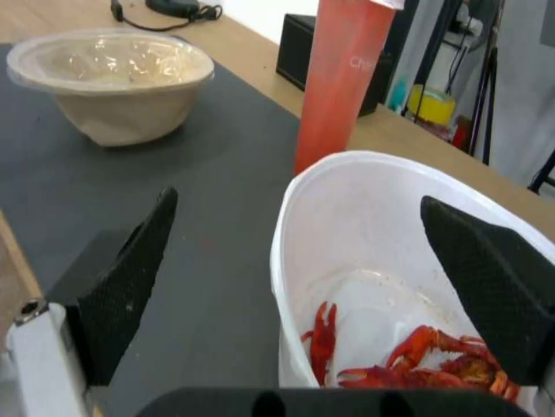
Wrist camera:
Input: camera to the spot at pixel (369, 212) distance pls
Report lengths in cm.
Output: Around 27.3 cm.
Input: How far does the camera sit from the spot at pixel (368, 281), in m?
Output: Roughly 0.283 m from the viewpoint.
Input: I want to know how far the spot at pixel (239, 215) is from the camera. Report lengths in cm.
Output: That's 31.1 cm.
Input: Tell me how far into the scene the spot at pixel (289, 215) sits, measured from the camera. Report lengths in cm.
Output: Somewhere near 18.8 cm.
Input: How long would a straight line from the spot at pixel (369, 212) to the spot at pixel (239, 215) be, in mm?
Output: About 137 mm apart.
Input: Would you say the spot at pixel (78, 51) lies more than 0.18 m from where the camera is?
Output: yes
